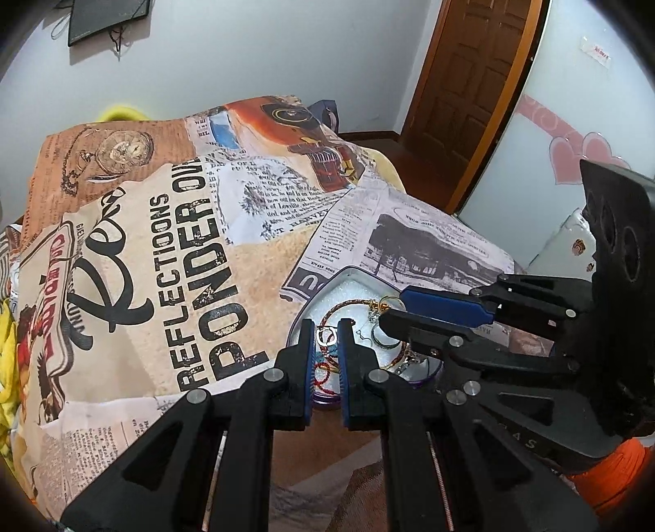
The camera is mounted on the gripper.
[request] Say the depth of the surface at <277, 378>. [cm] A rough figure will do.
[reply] 8cm
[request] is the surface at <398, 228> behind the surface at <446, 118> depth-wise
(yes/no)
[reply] no
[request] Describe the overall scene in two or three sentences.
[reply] A black two-jawed gripper reaches over a bed-like surface covered in fabric printed with newspaper-style text and pictures. Between its jaws is a light-coloured dish holding bangles and other jewellery. Pale walls and a brown door are in the background.
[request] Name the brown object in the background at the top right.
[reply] A wooden door
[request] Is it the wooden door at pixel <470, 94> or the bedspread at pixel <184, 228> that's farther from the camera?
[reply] the wooden door
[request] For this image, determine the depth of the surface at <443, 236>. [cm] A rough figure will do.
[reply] 27cm
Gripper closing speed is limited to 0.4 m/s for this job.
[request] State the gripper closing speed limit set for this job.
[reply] 0.4 m/s
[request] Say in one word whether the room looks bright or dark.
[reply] Bright
